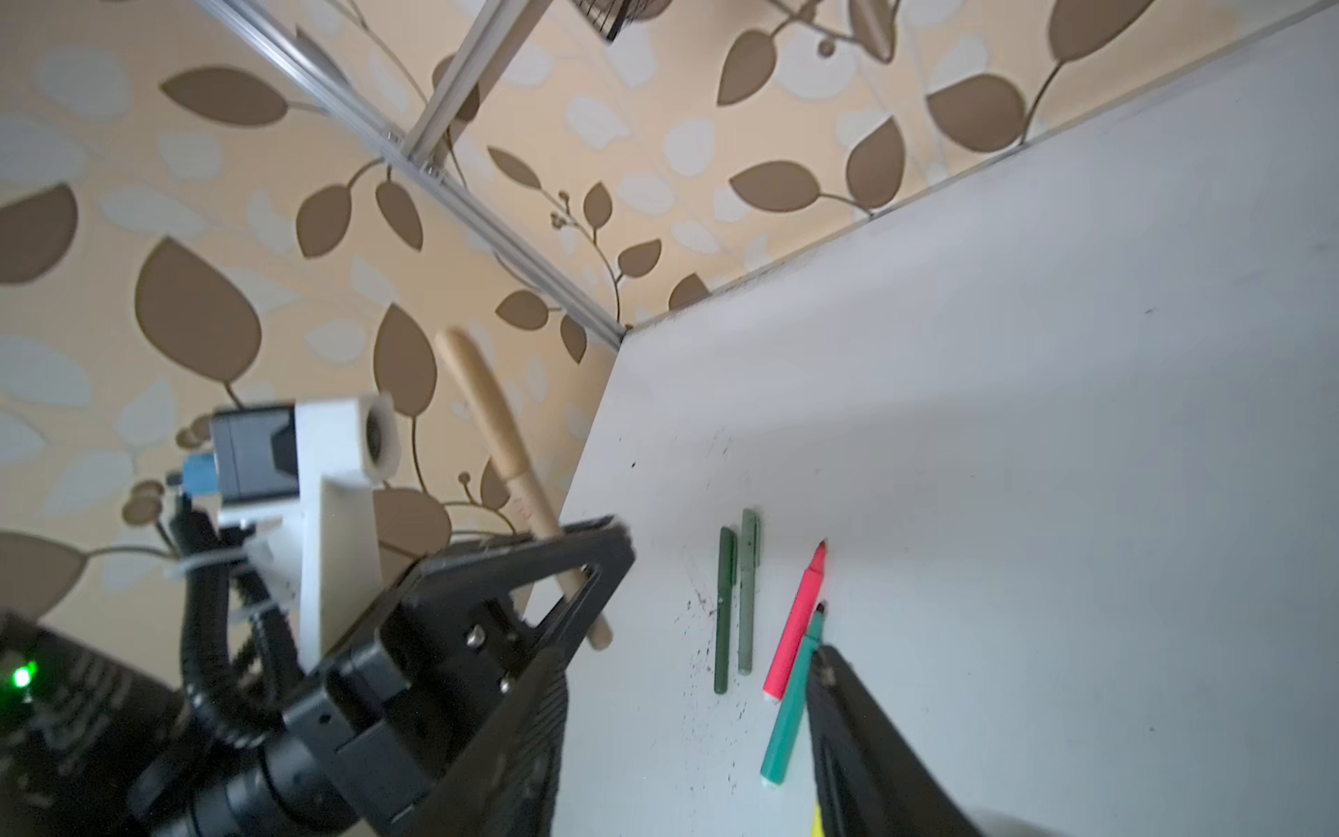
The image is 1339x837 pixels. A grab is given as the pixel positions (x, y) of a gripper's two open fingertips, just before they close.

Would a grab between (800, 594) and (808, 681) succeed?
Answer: No

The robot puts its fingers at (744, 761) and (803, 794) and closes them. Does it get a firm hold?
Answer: No

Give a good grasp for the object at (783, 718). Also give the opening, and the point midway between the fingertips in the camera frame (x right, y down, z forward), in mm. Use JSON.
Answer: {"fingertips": [[775, 640], [822, 659]], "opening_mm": 44, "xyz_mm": [88, 179, 370]}

